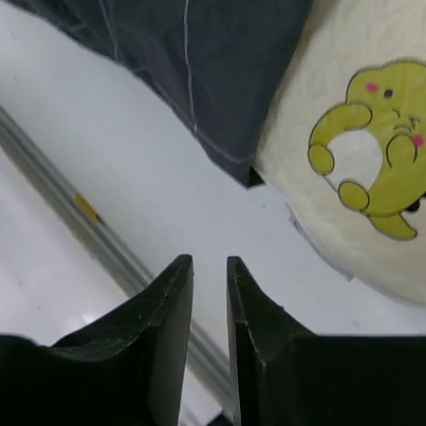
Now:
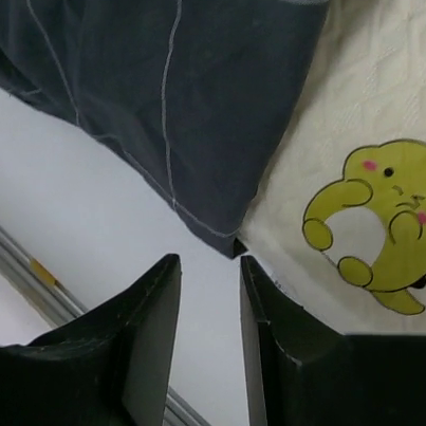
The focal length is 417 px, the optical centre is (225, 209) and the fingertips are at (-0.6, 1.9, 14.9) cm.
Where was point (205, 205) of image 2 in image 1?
[221, 131]
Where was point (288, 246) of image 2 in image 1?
[294, 173]
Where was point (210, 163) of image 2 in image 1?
[226, 87]
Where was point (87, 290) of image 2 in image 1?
[124, 222]
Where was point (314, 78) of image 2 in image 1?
out of view
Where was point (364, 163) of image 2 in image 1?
[366, 85]
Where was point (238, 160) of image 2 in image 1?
[250, 82]
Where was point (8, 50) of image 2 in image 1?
out of view
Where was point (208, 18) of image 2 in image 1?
out of view
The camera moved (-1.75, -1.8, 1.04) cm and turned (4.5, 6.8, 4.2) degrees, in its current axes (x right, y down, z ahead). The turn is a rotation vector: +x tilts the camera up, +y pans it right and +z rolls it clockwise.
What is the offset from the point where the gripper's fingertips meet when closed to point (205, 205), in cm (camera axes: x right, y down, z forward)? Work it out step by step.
Match in image 1: (221, 131)
Lens distortion: small
Corrected for the turn = (221, 131) rotated by (-4.5, -6.8, -4.2) degrees = (167, 166)
Disparity in y = 166 - 205 = -39 px
Pixels from centre = 166 - 209 = -43 px
Depth = (focal length · move down - pixels from centre · move ahead) / disparity = (417 · (-1.8) - (-43) · 1.04) / (-39) = (-750.6 - (-44.72)) / (-39) = -705.88 / (-39) = 18.1 cm
Right of the camera = (x - centre x) · depth / focal length = (205 - 225) · 18.1 / 417 = -0.9 cm
Down from the camera = (y - centre y) · depth / focal length = (205 - 209) · 18.1 / 417 = -0.2 cm
Offset = (right, down, depth) - fingertips = (-0.9, -0.2, 18.1) - (-0.6, 1.9, 14.9) = (-0.3, -2.1, 3.2) cm
Between the fingers? no
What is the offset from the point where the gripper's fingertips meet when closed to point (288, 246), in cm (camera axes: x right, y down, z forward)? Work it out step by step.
Match in image 1: (294, 173)
Lens distortion: small
Corrected for the turn = (294, 173) rotated by (-4.5, -6.8, -4.2) degrees = (242, 203)
Disparity in x = 242 - 288 = -46 px
Pixels from centre = 242 - 225 = 17 px
Depth = (focal length · move right - pixels from centre · move ahead) / disparity = (417 · (-1.75) - 17 · 1.04) / (-46) = (-729.75 - 17.68) / (-46) = -747.43 / (-46) = 16.2 cm
Right of the camera = (x - centre x) · depth / focal length = (288 - 225) · 16.2 / 417 = 2.4 cm
Down from the camera = (y - centre y) · depth / focal length = (246 - 209) · 16.2 / 417 = 1.4 cm
Offset = (right, down, depth) - fingertips = (2.4, 1.4, 16.2) - (-0.6, 1.9, 14.9) = (3.0, -0.5, 1.3) cm
Between the fingers? maybe
